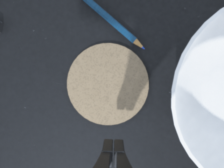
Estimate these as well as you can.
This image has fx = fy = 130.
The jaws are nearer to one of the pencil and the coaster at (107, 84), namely the coaster.
